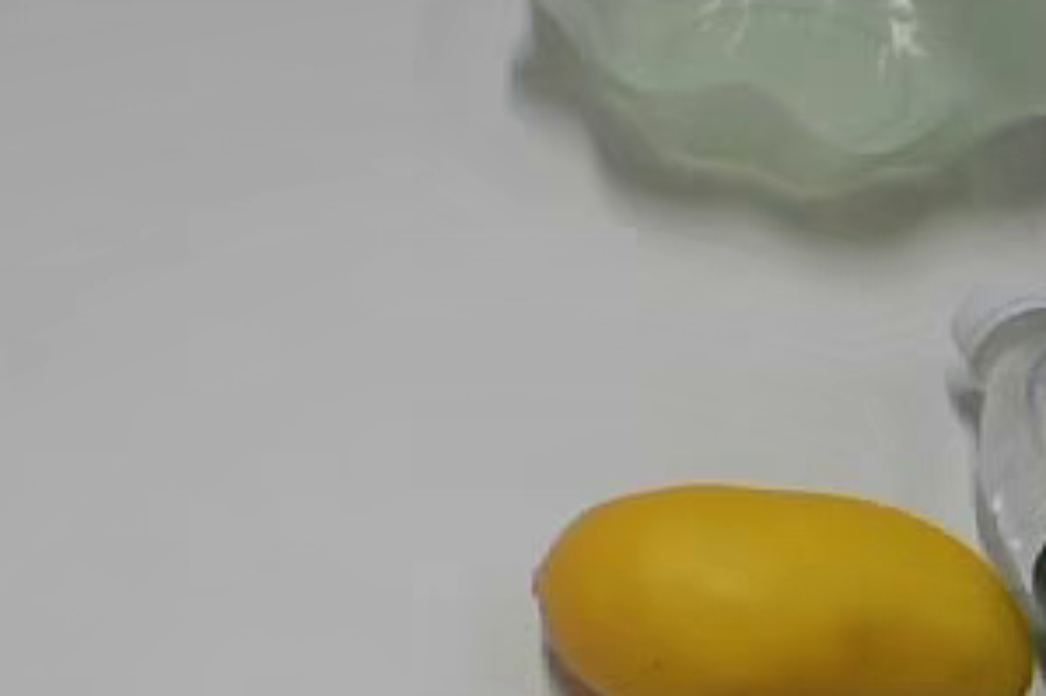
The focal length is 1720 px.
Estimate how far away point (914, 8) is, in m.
0.648
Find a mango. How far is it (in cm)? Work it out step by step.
Location: (732, 617)
Endpoints: (543, 615), (1019, 615)
Apparent span = 1019 - 543 = 476 px
Physical span: about 11.6 cm
Distance from the camera = focal length * physical span / apparent span = 1720 * 11.6 / 476 = 41.9 cm
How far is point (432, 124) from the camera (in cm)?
59.1
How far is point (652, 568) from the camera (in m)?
0.402
